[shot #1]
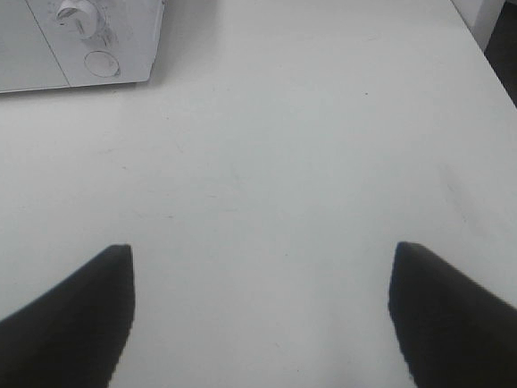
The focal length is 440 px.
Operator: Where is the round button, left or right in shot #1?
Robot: left
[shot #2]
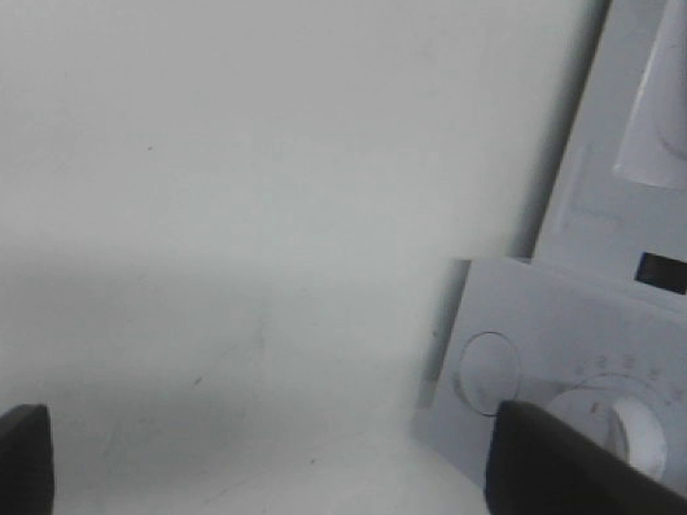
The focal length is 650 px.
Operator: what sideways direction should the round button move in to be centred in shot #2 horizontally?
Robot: left
